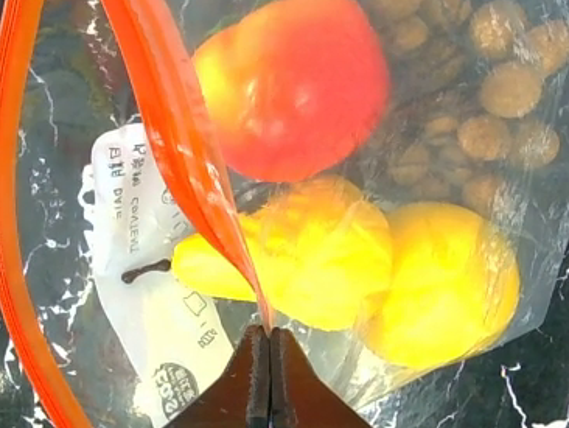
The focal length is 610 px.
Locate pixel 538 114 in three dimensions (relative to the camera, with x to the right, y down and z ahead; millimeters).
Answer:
(132, -51, 322)

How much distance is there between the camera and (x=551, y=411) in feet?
1.14

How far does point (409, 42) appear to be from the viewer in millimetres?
320

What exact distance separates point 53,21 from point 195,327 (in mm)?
201

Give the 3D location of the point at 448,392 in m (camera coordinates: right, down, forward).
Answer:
(0.097, 0.106, 0.355)

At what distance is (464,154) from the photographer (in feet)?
1.06

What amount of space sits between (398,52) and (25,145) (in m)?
0.23

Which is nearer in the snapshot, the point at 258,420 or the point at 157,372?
the point at 258,420

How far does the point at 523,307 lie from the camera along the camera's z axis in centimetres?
34.2

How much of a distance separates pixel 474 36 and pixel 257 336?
0.24 metres

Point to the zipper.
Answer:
(140, 39)

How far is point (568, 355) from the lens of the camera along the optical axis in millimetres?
342

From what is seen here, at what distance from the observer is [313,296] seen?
9.79 inches

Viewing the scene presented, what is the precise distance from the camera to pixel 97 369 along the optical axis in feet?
1.27

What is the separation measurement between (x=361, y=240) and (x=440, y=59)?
123mm

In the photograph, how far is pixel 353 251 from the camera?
25.1cm

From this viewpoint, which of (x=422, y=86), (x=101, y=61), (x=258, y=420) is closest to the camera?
(x=258, y=420)

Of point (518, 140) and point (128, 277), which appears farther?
point (128, 277)
